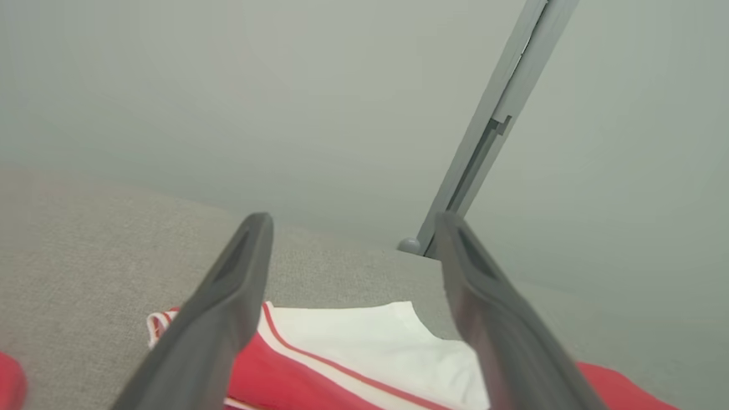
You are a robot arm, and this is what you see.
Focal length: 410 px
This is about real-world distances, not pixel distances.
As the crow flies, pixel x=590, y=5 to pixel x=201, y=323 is 70 cm.
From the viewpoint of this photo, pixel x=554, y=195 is 71 cm away.
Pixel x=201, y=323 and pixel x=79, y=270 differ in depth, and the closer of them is pixel x=201, y=323.
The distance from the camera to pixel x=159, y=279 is 27 cm.
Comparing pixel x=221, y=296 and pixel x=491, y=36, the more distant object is pixel x=491, y=36.
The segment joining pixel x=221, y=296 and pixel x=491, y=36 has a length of 62 cm.
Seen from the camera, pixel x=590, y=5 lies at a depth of 59 cm.
